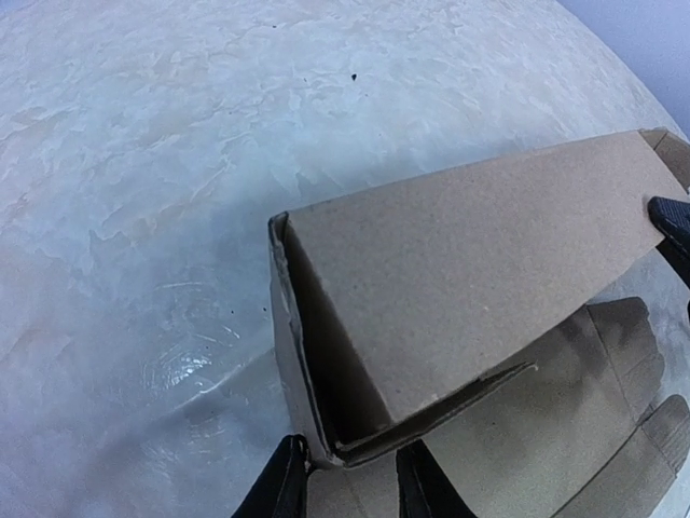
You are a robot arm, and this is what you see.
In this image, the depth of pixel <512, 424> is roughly 16.2 centimetres.
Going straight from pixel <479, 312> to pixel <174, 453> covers 13.2 centimetres.
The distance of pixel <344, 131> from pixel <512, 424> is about 18.2 centimetres.
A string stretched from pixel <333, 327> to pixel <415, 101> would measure 21.0 centimetres.
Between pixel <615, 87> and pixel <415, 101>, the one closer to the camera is pixel <415, 101>.
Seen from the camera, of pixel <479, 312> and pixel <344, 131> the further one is pixel <344, 131>.
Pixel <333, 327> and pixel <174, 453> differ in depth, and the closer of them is pixel <333, 327>.
